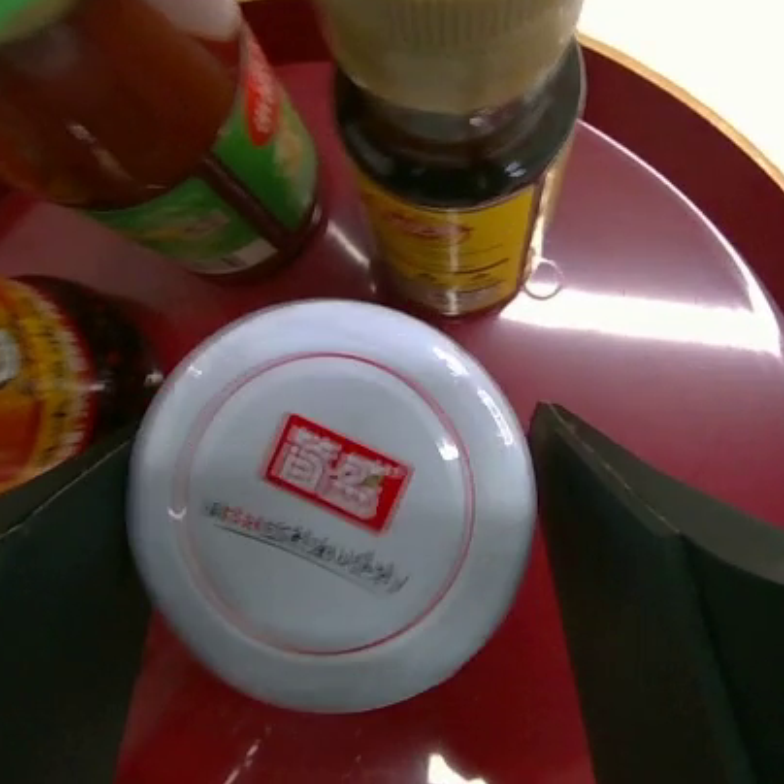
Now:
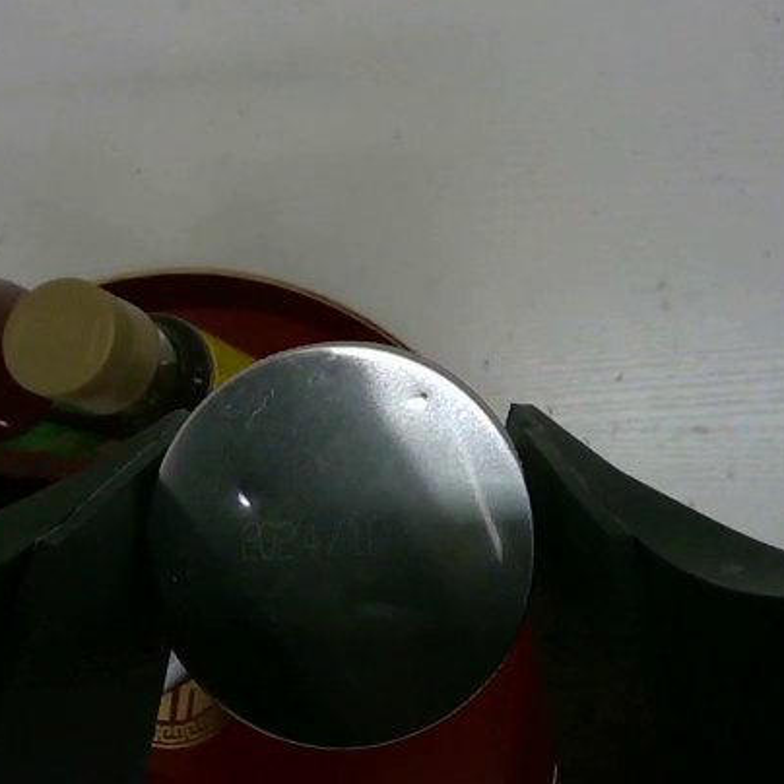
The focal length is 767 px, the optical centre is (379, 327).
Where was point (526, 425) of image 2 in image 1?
on the gripper
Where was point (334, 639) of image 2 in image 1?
moved
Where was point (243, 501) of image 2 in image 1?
moved
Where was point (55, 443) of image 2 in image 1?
[193, 227]
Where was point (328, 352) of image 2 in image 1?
moved
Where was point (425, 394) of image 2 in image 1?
moved
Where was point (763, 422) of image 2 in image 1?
out of view
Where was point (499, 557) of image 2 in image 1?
moved
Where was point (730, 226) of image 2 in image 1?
out of view
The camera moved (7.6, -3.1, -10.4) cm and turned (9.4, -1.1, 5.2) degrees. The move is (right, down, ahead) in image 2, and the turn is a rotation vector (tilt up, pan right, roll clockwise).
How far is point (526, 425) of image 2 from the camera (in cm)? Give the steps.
Match in image 1: it moves with the camera, so can't triangulate
Depth ≈ 13.1 cm
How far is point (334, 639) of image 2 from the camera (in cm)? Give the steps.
Match in image 1: it moved, so can't triangulate
Depth ≈ 10.2 cm
